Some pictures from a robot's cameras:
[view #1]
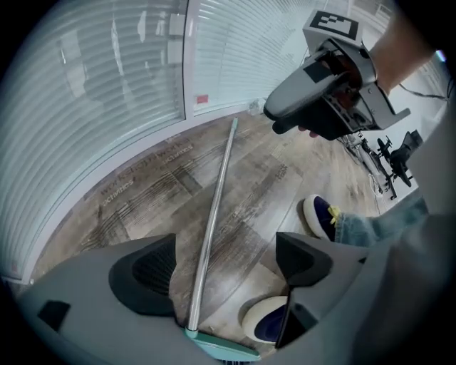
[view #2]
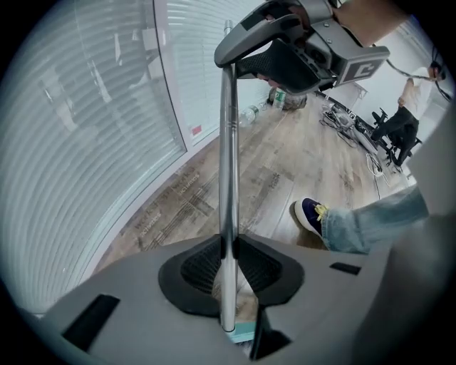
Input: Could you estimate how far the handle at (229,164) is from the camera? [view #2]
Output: 10.7 centimeters
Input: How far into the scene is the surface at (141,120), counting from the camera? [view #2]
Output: 23.6 centimeters
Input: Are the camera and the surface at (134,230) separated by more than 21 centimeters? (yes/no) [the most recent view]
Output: Yes
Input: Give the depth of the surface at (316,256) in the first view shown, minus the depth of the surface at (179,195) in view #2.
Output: -32.7 centimeters
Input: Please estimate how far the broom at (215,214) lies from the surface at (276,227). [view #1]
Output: 15.6 centimeters
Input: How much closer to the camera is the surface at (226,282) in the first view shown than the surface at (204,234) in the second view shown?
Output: 14.8 centimeters
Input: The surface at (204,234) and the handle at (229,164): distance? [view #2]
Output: 28.7 centimeters
